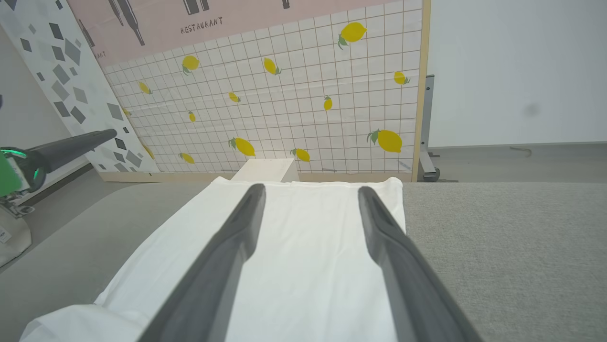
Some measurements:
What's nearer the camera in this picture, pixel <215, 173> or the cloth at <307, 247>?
the cloth at <307, 247>

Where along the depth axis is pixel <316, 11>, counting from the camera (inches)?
26.5 inches

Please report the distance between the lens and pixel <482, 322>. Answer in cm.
18.7 centimeters

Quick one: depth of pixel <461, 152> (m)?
0.940 meters

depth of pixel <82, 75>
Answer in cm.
104.2 centimeters

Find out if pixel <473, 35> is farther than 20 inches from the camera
yep

